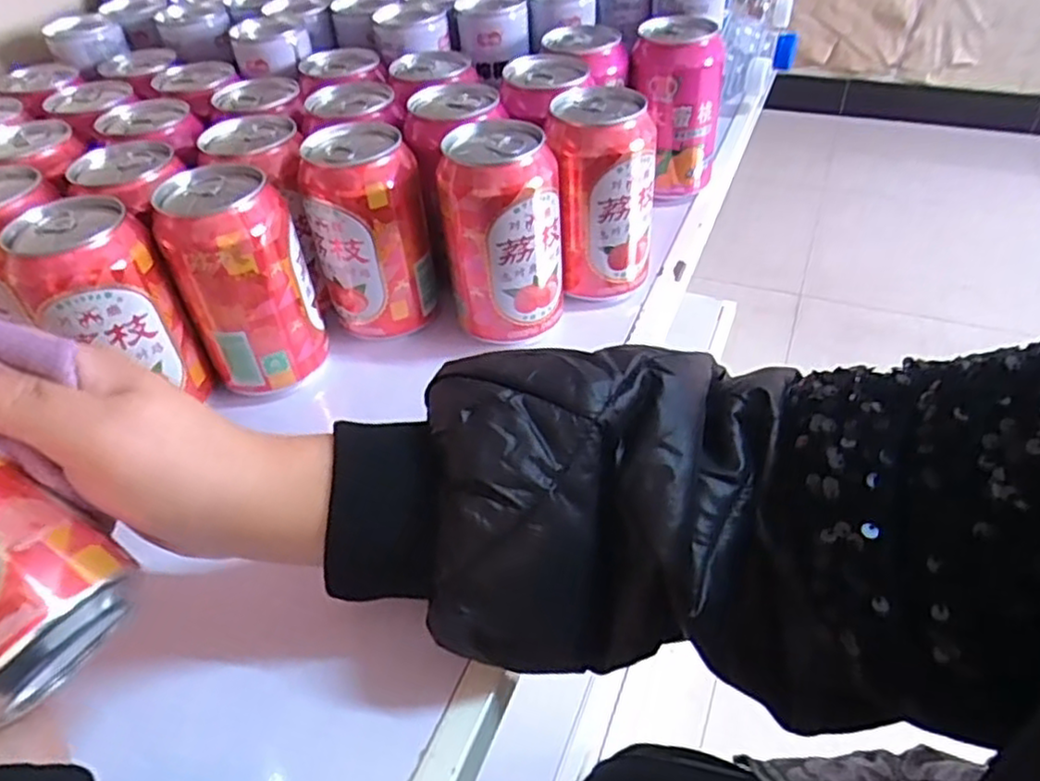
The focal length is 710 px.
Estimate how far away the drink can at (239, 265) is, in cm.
37.9
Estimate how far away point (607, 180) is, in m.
0.40
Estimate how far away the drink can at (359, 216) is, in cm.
40.9
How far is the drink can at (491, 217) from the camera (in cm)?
39.6
